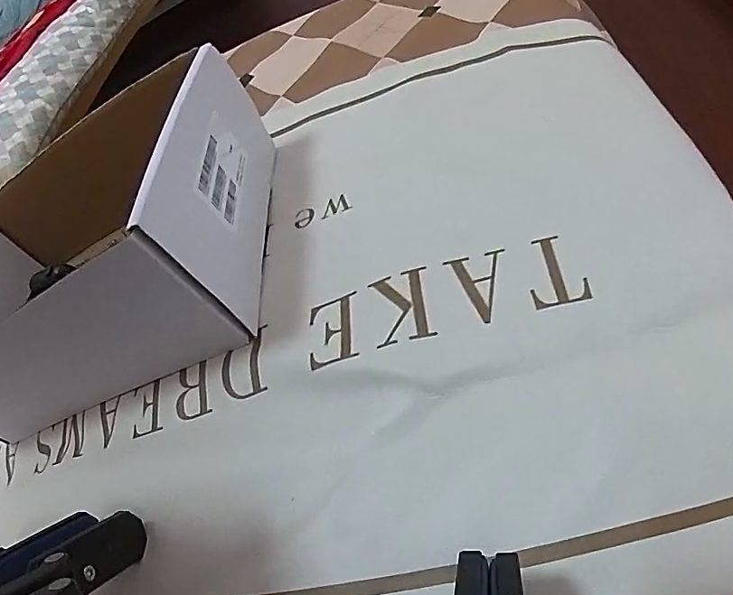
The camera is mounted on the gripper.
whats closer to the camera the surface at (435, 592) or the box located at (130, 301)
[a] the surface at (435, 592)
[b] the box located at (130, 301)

a

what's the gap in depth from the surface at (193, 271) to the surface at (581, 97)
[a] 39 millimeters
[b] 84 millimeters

a

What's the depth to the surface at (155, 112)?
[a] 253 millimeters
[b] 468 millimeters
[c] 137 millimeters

a

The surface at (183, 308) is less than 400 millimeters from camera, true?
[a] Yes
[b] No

a

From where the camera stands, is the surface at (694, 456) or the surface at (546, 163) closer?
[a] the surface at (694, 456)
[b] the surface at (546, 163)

a

